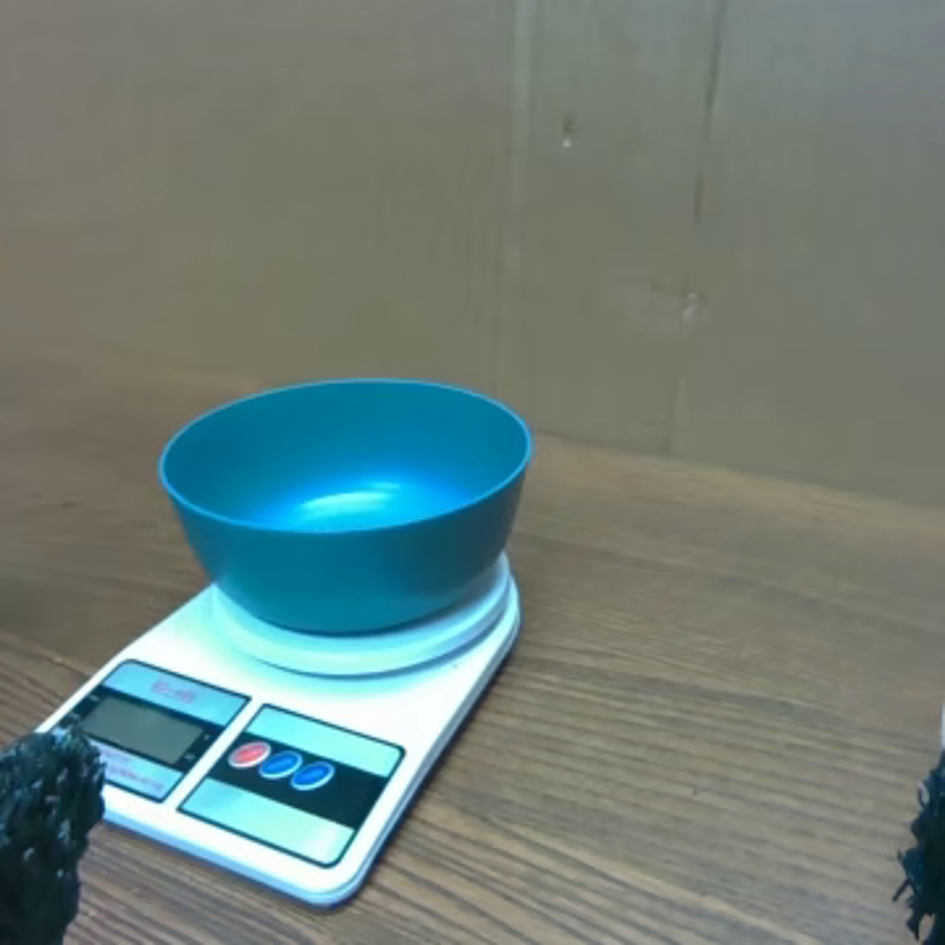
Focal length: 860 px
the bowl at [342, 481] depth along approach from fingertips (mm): 355
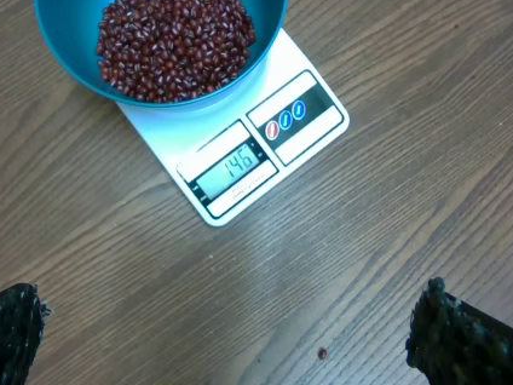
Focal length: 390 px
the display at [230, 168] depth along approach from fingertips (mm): 226
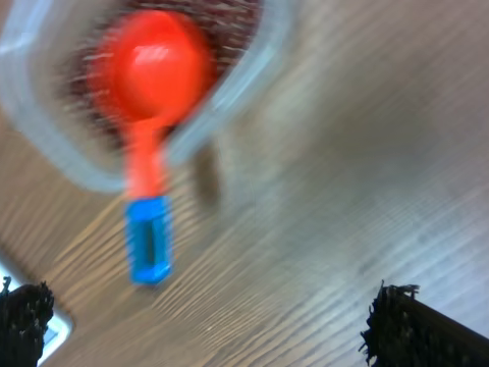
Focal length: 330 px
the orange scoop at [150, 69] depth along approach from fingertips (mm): 139
